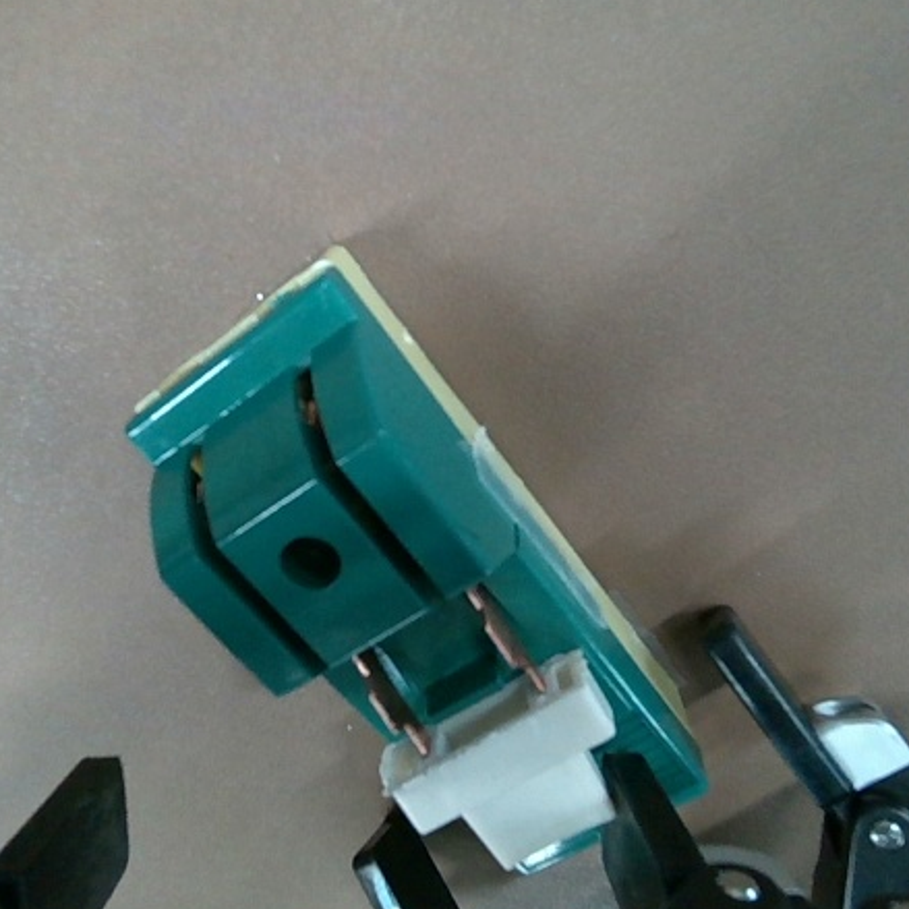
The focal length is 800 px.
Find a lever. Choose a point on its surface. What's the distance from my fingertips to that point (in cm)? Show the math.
Where the fingertips would meet: at (362, 767), depth ≈ 16.4 cm
Lever: at (504, 773), depth ≈ 13.0 cm
Forward = object depth − fingertip depth = 13.0 − 16.4 = -3.4 cm
Right of the fingertips ≈ 2.5 cm
Down from the fingertips ≈ -1.1 cm
Distance = √(forward² + right² + down²) = √((-3.4)² + 2.5² + (-1.1)²) = 4.4 cm
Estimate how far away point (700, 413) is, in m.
0.149
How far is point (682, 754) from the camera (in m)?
0.148
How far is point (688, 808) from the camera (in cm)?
18.8
